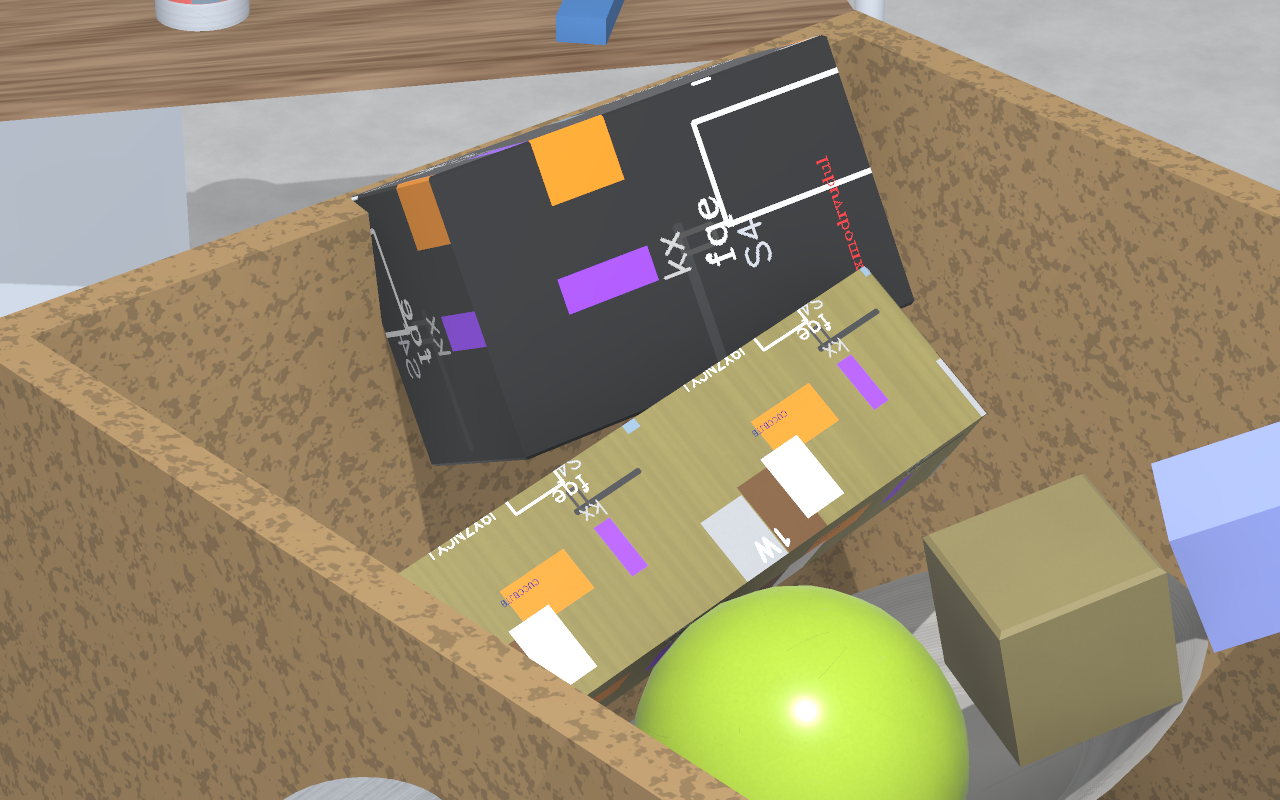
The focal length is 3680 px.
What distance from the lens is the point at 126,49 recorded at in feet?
6.15

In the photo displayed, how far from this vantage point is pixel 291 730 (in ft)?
2.68

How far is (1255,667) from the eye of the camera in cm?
99.6

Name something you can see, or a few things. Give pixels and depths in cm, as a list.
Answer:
- cube [1054, 619]: 84.9 cm

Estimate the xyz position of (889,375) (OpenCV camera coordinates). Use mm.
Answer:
(62, -6, 922)

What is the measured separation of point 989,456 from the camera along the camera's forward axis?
1.05 m

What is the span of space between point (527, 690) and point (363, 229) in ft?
0.73

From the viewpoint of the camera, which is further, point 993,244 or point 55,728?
point 993,244

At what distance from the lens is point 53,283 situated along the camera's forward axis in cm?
253.2

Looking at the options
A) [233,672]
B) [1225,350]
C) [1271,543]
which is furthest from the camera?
[1225,350]

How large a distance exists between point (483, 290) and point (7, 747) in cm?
17.0

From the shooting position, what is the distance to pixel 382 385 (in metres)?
0.96

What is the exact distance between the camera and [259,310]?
92.4cm

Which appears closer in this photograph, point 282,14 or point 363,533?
point 363,533

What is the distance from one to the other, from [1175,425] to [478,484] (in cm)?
18.9

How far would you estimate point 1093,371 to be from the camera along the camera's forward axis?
1007 mm

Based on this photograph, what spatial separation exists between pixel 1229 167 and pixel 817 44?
2.00 m

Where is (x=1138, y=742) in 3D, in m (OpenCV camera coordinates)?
(0.119, 0.082, 0.880)
